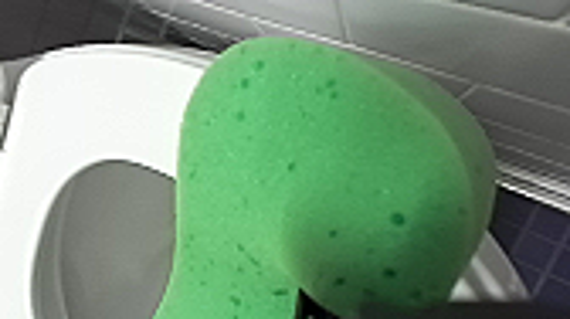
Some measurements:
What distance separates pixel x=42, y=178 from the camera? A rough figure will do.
24 cm
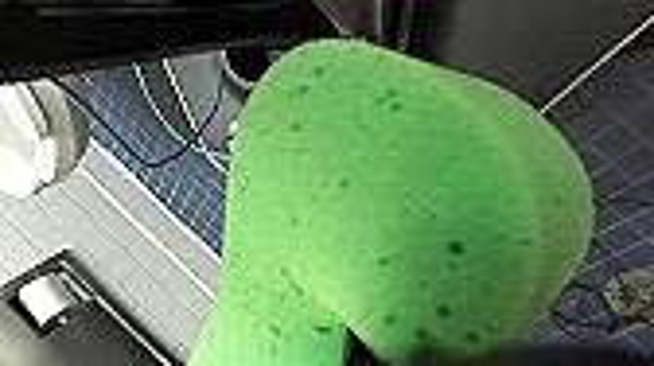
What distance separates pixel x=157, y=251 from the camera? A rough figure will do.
105 cm
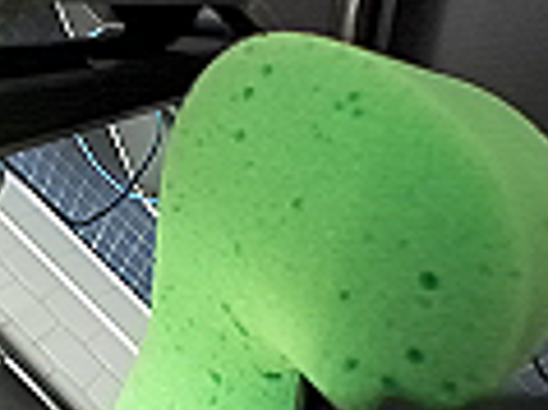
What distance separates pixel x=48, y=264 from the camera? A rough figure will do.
105 cm
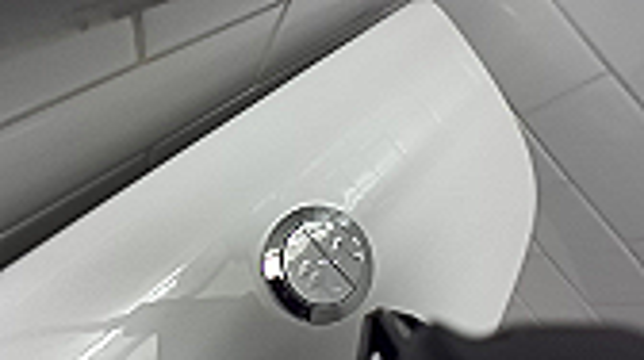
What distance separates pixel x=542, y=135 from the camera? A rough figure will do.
33 cm
